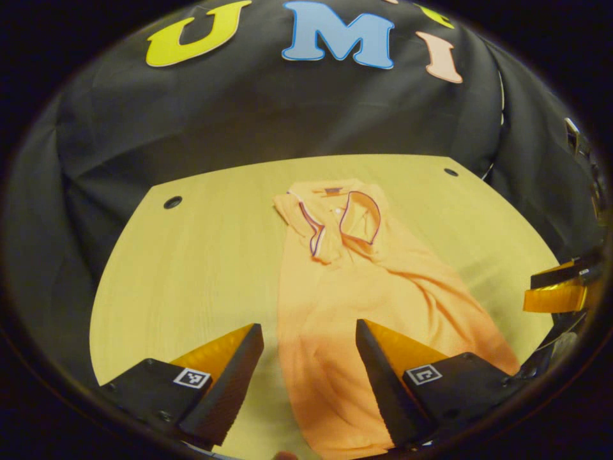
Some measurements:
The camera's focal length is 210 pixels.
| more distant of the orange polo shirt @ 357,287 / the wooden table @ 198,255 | wooden table |
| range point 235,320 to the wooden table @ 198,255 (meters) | 0.156 |
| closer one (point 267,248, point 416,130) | point 267,248 |
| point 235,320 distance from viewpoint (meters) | 0.227 |
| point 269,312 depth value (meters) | 0.238 |
